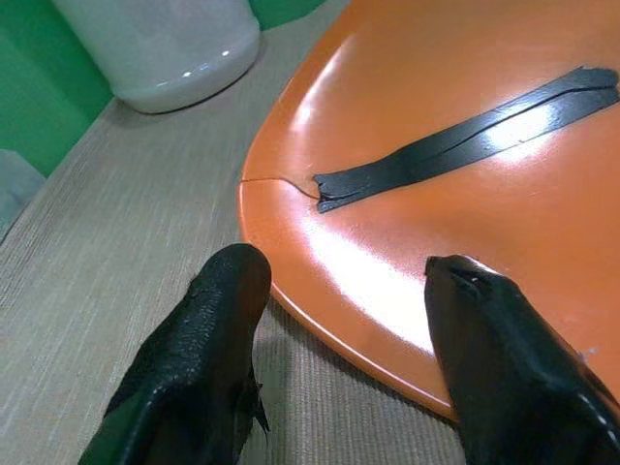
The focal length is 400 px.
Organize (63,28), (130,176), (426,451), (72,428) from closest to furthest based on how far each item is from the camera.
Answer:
(426,451)
(72,428)
(130,176)
(63,28)

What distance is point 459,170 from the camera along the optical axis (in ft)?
0.442

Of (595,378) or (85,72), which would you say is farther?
(85,72)

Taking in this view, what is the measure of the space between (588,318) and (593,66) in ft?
0.280

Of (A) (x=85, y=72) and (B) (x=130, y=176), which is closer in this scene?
(B) (x=130, y=176)

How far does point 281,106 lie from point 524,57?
101mm

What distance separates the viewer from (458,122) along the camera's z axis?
148 mm

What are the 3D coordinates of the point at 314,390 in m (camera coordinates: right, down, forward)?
(0.000, 0.040, 0.099)

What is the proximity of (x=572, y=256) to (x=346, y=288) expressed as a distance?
0.201ft

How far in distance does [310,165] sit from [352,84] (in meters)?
0.048

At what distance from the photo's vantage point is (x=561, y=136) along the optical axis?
128mm

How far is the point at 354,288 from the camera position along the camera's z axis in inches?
4.65

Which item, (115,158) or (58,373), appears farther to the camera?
(115,158)

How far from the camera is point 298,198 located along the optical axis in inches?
5.99

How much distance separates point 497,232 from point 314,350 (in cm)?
6.3

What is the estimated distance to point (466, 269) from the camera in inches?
3.41

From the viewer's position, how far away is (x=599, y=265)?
0.332ft

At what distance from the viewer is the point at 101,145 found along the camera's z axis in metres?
0.241

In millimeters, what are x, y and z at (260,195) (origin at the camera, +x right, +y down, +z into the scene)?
(-21, -14, 155)

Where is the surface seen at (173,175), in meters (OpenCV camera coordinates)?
(-0.068, -0.027, 0.194)

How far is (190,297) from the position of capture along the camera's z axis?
7.4 centimetres

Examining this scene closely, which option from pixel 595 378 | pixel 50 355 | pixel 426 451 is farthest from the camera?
pixel 50 355

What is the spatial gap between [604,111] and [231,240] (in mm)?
128
